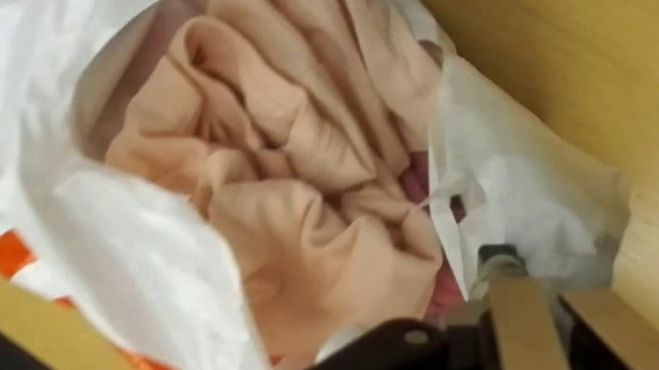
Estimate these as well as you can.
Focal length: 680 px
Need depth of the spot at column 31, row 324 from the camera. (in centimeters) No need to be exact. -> 73 cm
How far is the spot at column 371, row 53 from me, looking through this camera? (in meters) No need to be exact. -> 0.30 m
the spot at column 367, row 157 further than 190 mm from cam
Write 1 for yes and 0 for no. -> 1
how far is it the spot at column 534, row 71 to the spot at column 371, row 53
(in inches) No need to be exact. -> 3 in
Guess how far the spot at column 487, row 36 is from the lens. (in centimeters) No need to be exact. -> 32 cm
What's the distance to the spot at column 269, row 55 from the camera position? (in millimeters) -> 310 mm
